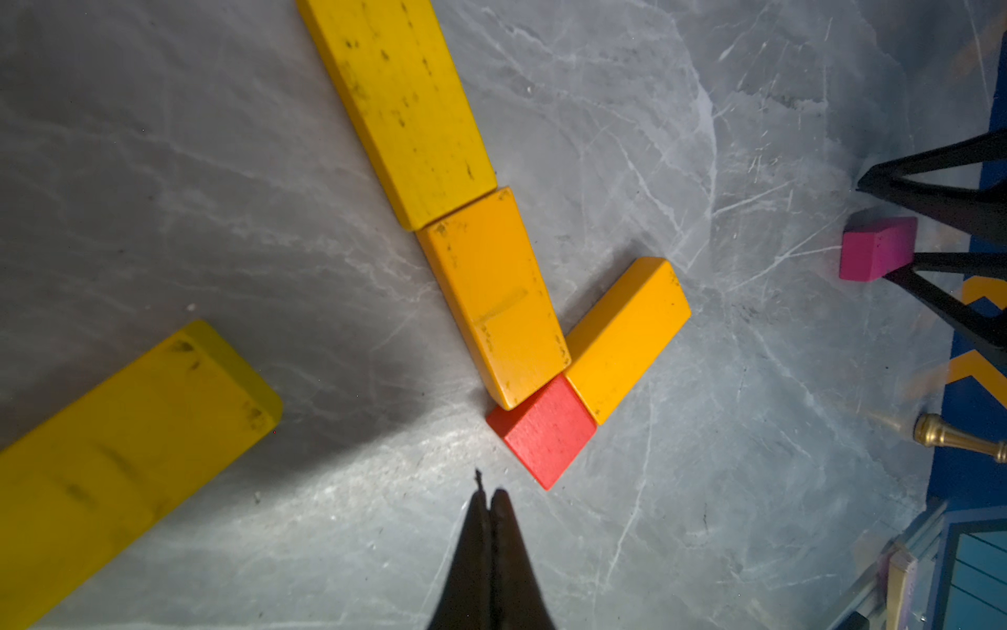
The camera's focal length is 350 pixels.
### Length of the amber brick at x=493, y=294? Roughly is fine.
I'd say 6 cm.

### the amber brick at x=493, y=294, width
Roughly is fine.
Best guess: 3 cm.

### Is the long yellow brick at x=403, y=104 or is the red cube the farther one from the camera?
Looks like the red cube.

